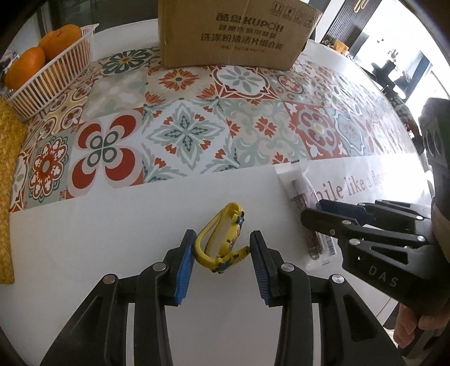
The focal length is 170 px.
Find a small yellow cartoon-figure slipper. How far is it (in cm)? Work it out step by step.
Pixel: (222, 242)
Edge pixels: (207, 223), (244, 258)
Size in the image = √((244 - 207)² + (258 - 223)²) = 51 px
True size ≈ 3.4 cm
Depth = focal length · true size / size in the image = 170 · 3.4 / 51 = 11.3 cm
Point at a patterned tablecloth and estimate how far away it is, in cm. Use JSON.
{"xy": [183, 132], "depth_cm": 16.7}
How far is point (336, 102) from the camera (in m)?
0.26
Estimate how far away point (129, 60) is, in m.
0.20
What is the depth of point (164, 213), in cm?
13.8
